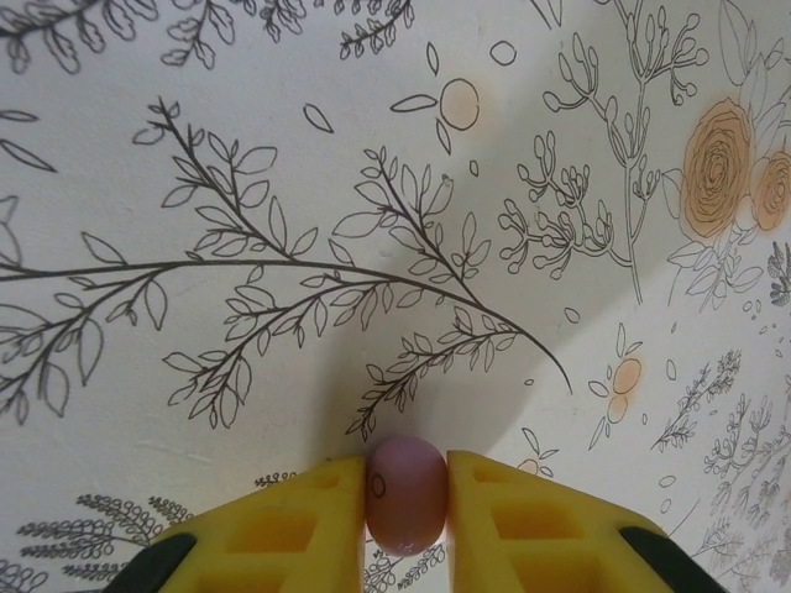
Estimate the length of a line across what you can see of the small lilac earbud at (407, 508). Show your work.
Real size ≈ 2.1 cm
Endpoints: (407, 436), (407, 556)
Size in pixels = 556 - 436 = 120 px
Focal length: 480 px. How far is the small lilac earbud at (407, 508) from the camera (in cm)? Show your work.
Depth = focal length × real size / size in pixels = 480 × 2.1 / 120 = 8.4 cm
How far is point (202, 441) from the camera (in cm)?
7.6
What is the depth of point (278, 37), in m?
0.068
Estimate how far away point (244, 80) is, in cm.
6.7
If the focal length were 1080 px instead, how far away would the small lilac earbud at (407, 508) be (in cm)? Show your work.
Depth = focal length × real size / size in pixels = 1080 × 2.1 / 120 = 18.9 cm
